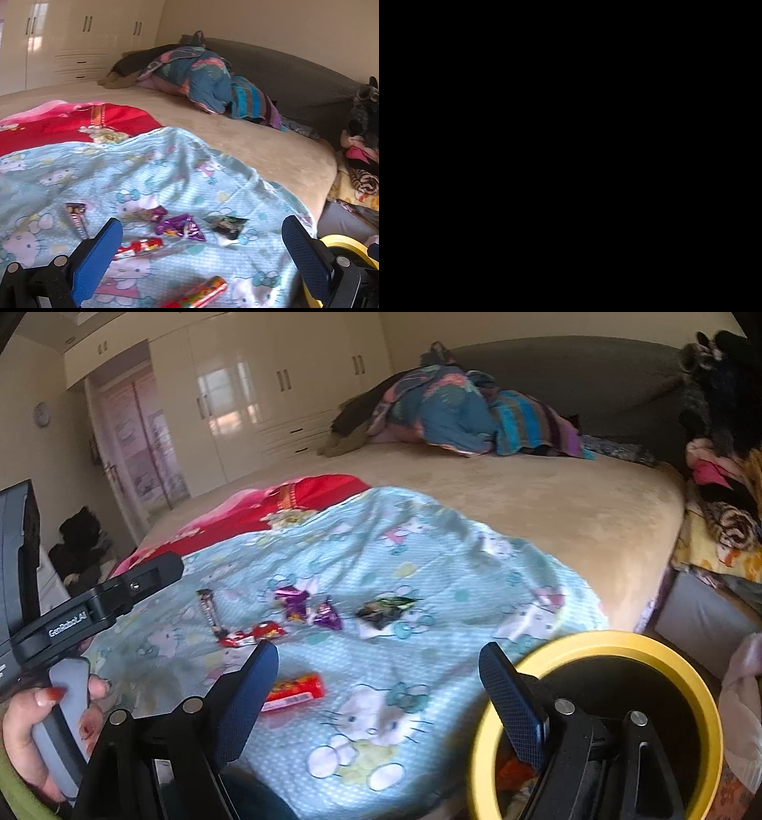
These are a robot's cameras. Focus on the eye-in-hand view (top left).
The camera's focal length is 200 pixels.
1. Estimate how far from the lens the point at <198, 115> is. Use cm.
108.6 cm
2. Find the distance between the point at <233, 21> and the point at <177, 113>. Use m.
1.706 m
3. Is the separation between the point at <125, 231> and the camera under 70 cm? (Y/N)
Y
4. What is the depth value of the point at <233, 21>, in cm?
189.6 cm
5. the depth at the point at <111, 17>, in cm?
209.5 cm
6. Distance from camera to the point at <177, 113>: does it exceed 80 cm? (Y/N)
Y
